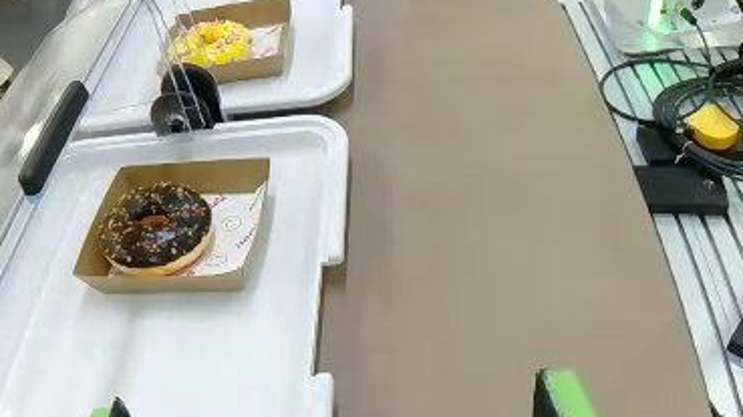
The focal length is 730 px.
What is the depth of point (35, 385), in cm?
51.6
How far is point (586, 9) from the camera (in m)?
1.032
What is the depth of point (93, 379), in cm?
51.0
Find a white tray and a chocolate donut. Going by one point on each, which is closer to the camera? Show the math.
White tray: at (218, 383), depth ≈ 48.7 cm
Chocolate donut: at (156, 232), depth ≈ 57.2 cm
Comparison: 48.7 < 57.2
Closer to the camera: white tray
